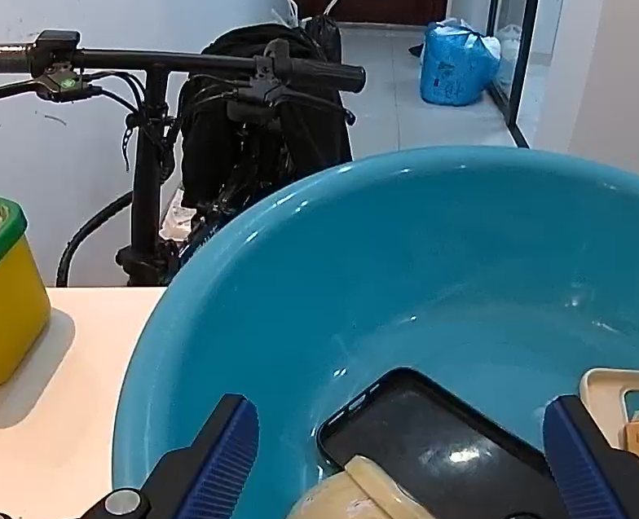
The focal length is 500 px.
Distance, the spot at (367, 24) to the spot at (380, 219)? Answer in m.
3.748 meters
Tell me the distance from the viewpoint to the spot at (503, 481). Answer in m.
0.216 meters
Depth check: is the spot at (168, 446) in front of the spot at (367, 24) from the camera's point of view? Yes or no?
yes
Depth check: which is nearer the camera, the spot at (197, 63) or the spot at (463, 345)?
the spot at (463, 345)
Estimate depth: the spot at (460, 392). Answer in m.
0.262 meters
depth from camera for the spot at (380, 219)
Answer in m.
0.273 meters
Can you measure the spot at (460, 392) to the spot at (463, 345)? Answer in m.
0.031 meters
